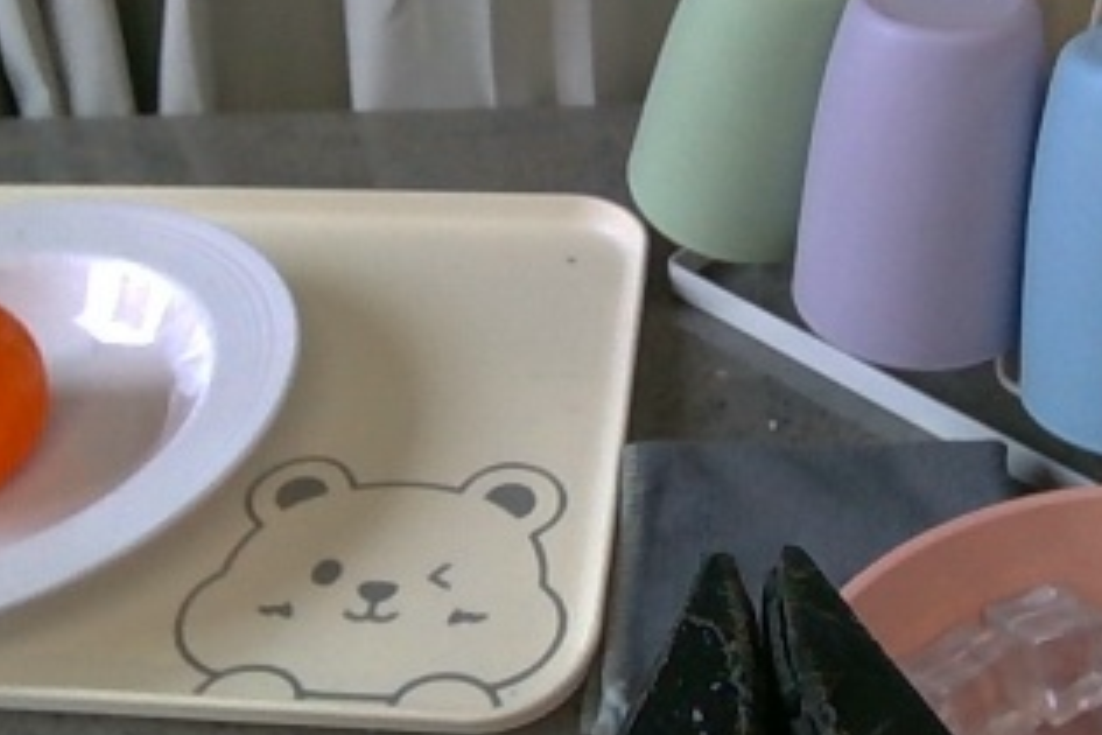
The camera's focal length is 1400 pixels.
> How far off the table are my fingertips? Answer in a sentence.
The drop is 23.3 cm.
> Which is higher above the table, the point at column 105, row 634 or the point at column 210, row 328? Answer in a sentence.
It's the point at column 210, row 328.
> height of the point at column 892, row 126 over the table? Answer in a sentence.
Its height is 12.7 cm.
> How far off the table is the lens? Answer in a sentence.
It's 30.7 cm up.
